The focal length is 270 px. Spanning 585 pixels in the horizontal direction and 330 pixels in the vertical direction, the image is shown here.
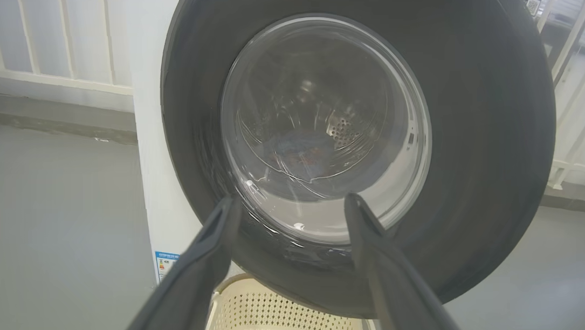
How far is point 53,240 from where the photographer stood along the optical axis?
2.131 ft

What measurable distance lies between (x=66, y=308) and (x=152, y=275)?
0.17 metres

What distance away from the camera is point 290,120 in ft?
1.47

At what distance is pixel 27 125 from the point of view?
98.1cm

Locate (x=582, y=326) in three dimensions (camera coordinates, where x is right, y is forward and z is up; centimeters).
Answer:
(80.4, 66.6, -45.0)

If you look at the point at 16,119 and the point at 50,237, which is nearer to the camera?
the point at 50,237

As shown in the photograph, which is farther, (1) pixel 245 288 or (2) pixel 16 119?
(2) pixel 16 119

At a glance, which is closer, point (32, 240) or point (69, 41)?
point (32, 240)

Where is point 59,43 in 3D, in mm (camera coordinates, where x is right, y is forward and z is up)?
(-848, 918, 440)

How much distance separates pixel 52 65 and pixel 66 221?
2.148 ft

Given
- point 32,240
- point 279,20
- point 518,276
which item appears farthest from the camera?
point 518,276

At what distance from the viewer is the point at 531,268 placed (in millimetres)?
862

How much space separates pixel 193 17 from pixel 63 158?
889 mm

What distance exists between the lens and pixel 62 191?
77.5cm

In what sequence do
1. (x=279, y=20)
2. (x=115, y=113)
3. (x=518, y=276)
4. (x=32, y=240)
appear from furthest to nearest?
(x=115, y=113) > (x=518, y=276) > (x=32, y=240) > (x=279, y=20)

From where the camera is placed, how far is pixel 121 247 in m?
0.67

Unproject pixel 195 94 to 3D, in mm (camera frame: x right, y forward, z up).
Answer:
(-140, 379, 102)

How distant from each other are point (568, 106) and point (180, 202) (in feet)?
5.96

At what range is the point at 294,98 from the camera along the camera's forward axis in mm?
431

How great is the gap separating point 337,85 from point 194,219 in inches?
14.02

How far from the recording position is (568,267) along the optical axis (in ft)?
2.94

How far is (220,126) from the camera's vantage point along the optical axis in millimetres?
418

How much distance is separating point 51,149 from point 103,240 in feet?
1.66
